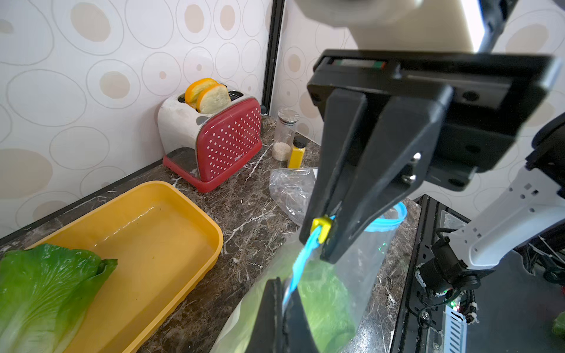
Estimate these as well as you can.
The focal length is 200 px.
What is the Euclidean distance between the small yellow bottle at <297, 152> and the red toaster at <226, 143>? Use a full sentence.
Going straight from the small yellow bottle at <297, 152> to the red toaster at <226, 143> covers 21.6 cm.

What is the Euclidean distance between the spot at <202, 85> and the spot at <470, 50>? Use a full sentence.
Going straight from the spot at <202, 85> to the spot at <470, 50> covers 50.5 cm.

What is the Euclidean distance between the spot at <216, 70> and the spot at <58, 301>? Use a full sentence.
Going straight from the spot at <216, 70> to the spot at <58, 301> covers 62.3 cm.

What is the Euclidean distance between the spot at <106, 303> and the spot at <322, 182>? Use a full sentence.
Going straight from the spot at <106, 303> to the spot at <322, 182> covers 46.5 cm.

